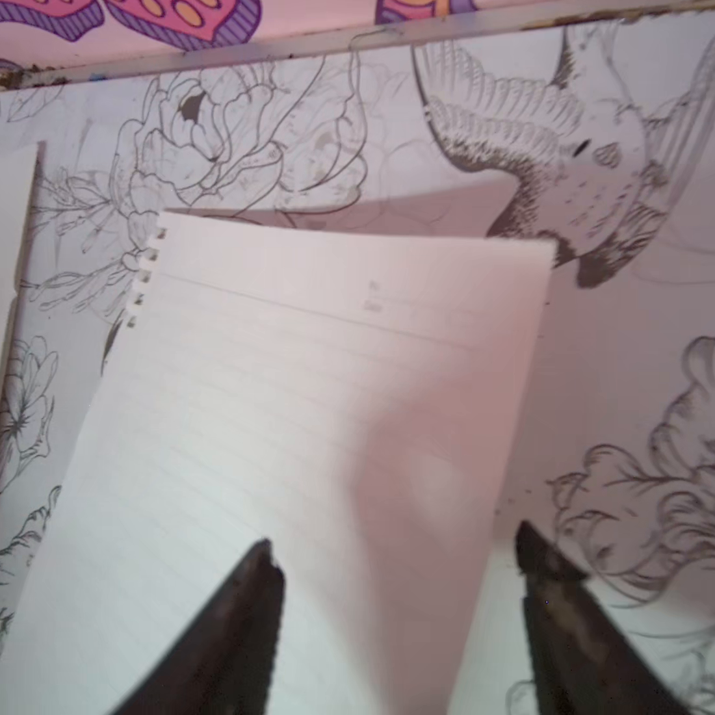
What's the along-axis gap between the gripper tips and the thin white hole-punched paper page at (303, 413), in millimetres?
roughly 62 millimetres
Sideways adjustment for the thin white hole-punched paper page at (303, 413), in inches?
left 1.4 inches
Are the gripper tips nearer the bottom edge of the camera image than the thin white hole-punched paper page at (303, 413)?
yes
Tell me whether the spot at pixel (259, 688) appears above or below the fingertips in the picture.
below
